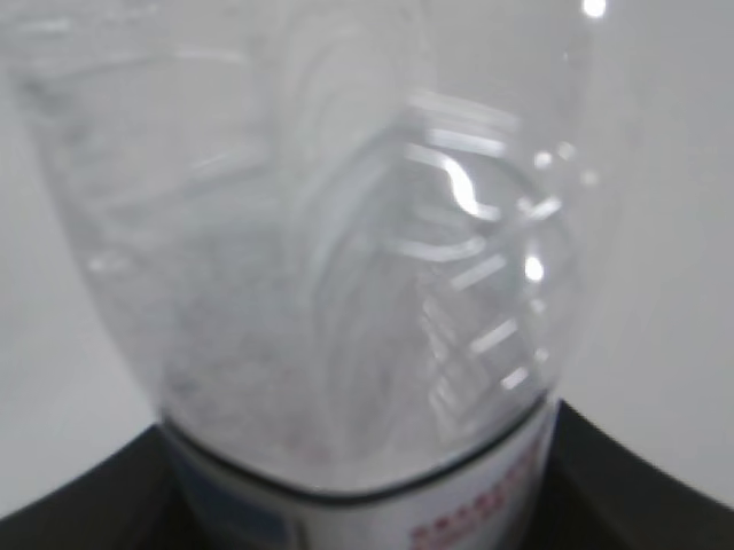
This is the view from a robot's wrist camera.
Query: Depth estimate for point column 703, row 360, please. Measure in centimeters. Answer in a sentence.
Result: Point column 703, row 360 is at a depth of 30cm.
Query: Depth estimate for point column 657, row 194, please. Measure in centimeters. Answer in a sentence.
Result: Point column 657, row 194 is at a depth of 33cm.
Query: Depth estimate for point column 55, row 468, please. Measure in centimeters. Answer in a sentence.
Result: Point column 55, row 468 is at a depth of 30cm.
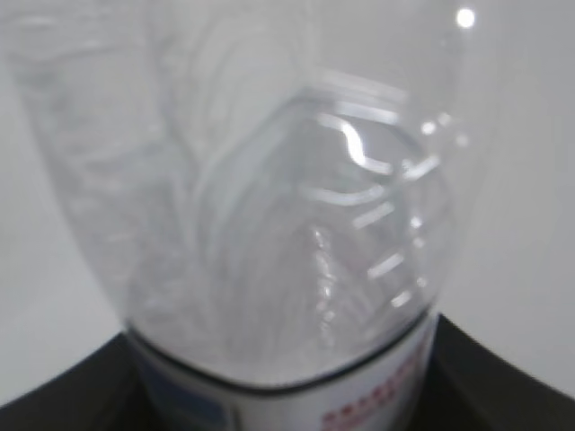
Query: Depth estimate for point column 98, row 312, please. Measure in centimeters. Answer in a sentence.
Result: Point column 98, row 312 is at a depth of 38cm.
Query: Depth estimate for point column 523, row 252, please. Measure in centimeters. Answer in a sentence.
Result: Point column 523, row 252 is at a depth of 29cm.
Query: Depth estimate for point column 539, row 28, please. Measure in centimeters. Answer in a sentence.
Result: Point column 539, row 28 is at a depth of 33cm.
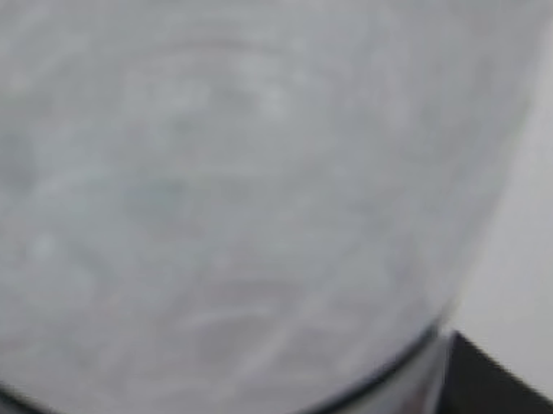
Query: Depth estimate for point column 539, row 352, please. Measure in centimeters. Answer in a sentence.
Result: Point column 539, row 352 is at a depth of 27cm.
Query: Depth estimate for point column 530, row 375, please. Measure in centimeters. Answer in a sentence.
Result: Point column 530, row 375 is at a depth of 26cm.
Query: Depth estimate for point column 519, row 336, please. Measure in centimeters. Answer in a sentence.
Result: Point column 519, row 336 is at a depth of 27cm.
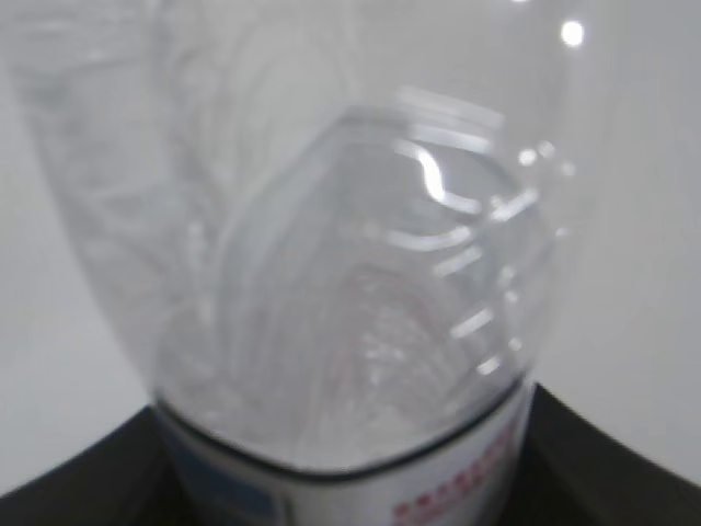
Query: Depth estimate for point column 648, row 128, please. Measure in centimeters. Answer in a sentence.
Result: Point column 648, row 128 is at a depth of 32cm.
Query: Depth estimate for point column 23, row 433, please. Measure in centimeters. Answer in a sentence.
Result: Point column 23, row 433 is at a depth of 35cm.
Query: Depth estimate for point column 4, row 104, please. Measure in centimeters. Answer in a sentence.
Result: Point column 4, row 104 is at a depth of 33cm.
